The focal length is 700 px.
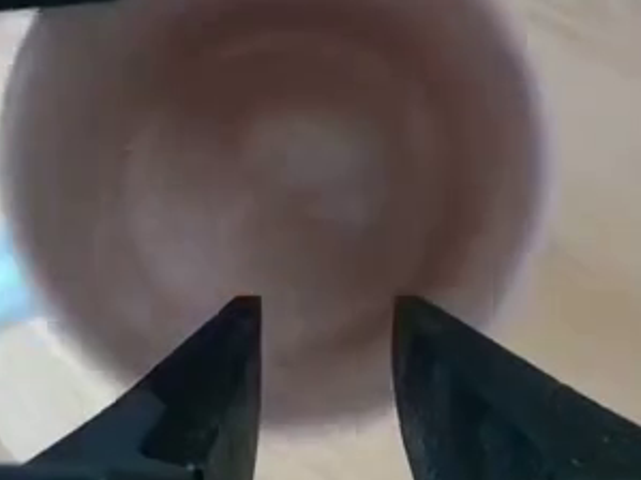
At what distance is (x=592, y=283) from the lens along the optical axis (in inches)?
7.66

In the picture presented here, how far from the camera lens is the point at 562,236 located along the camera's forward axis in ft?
0.648

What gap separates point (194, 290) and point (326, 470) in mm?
101

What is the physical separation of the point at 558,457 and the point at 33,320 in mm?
261

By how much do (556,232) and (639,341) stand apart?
3.5cm

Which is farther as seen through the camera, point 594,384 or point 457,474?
point 594,384

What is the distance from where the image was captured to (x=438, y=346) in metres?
0.088

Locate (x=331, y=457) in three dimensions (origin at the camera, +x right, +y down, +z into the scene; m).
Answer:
(0.003, 0.069, 0.226)

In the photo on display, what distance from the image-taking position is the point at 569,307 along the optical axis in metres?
0.197

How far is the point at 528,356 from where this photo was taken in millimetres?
201

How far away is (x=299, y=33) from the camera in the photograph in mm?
143

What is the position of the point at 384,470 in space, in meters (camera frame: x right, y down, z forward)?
(0.019, 0.070, 0.219)

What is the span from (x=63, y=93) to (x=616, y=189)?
0.145 m

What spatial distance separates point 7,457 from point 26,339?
51mm

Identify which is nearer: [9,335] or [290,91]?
[290,91]

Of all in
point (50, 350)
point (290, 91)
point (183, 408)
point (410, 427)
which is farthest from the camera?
point (50, 350)

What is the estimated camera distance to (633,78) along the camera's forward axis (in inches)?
7.50

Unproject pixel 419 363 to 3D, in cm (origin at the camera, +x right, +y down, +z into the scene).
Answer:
(1.2, 1.6, 9.2)

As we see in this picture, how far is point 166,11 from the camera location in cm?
12.9

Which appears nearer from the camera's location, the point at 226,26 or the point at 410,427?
the point at 410,427

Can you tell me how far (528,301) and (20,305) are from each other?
20.3 cm

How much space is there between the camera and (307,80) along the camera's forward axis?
149 mm

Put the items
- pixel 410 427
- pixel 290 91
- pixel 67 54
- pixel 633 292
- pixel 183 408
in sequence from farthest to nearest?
pixel 633 292 → pixel 290 91 → pixel 67 54 → pixel 410 427 → pixel 183 408
